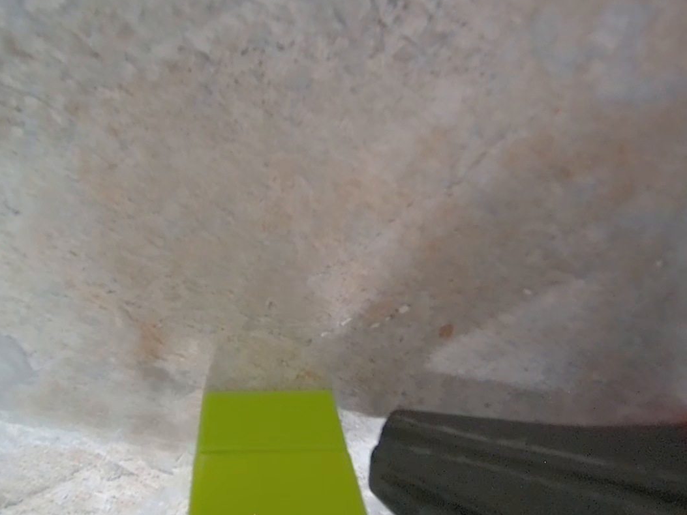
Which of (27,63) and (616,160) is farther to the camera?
(616,160)

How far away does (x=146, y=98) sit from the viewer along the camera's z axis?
0.244ft

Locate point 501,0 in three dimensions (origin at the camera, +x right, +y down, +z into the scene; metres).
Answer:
(0.025, -0.039, 0.082)

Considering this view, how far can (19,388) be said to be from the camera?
8.7 cm

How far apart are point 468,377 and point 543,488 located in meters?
0.033

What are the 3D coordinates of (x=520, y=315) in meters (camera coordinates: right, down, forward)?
(0.038, 0.013, 0.105)

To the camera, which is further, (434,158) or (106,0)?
(434,158)

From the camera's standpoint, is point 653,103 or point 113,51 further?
point 653,103

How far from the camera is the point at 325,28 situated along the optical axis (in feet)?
0.255

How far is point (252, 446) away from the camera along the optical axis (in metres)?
0.084

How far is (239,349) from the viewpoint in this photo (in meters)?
0.094

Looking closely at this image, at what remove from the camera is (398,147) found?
0.087m

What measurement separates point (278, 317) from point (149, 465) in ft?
0.167

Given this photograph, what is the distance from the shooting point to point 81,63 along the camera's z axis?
0.231 feet

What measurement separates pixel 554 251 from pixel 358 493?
2.42 inches

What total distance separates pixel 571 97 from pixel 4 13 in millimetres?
98

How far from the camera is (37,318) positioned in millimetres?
82

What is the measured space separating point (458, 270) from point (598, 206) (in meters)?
0.029

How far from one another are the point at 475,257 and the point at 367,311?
0.024 meters

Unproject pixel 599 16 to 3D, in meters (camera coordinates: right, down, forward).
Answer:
(0.041, -0.037, 0.087)

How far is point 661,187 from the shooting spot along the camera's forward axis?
0.101 m
